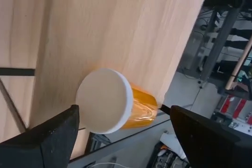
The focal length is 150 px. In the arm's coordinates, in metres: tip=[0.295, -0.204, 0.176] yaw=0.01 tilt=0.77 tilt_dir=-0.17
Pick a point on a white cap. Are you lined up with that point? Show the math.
White cap: at (114, 107)
Spot straight below the gripper: (35, 54)
Offset right in the image ≈ -0.010 m (measured parallel to the ground, though from here the point appears right of the landing spot)
Offset up in the image ≈ 0.006 m (measured parallel to the ground, though from here the point appears below the landing spot)
Image right, in the arm's axes = (cos(yaw), sin(yaw)) = (cos(0.01), sin(0.01)) = (1.000, 0.010)
Image up, in the arm's axes = (-sin(yaw), cos(yaw)) = (-0.010, 1.000)
Move = offset right × image right + offset up × image up = -0.010 × (1.000, 0.010) + 0.006 × (-0.010, 1.000) = (-0.010, 0.006) m
Target = tip + move = (0.295, -0.204) + (-0.010, 0.006) = (0.285, -0.198) m
Length of the move = √((-0.010)² + 0.006²) = 0.012 m
Lined up (within 0.02 m)? 0.012 < 0.02, so yes
